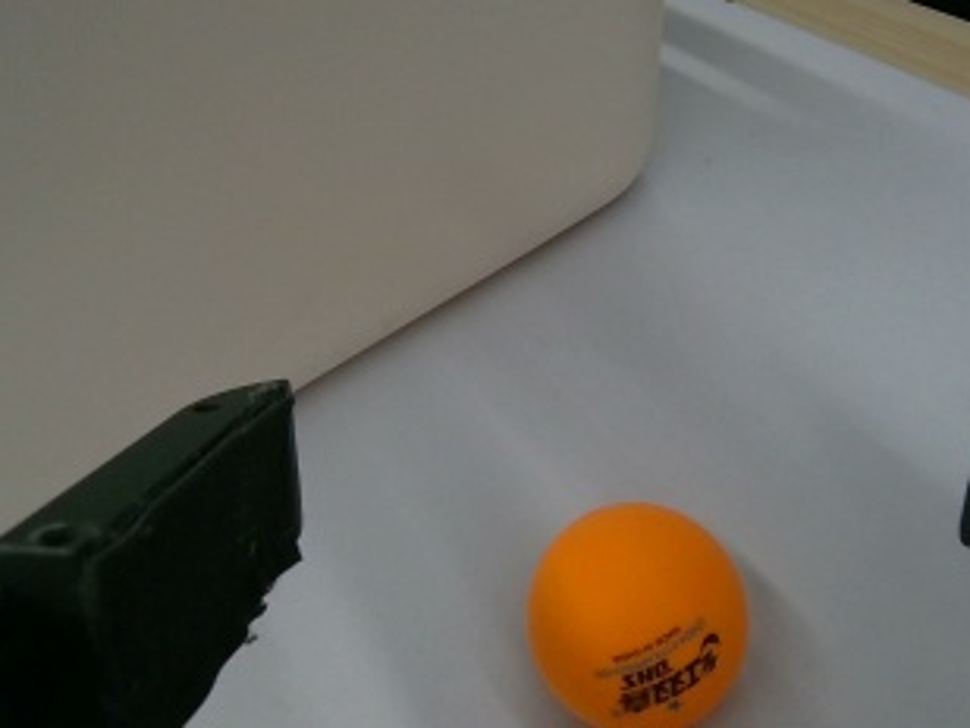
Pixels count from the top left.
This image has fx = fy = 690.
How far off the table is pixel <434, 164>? 54 mm.
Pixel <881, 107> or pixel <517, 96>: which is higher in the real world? Pixel <517, 96>.
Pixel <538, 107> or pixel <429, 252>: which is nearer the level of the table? Pixel <429, 252>.
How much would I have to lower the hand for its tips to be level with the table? 57 mm.
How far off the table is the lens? 149 mm.
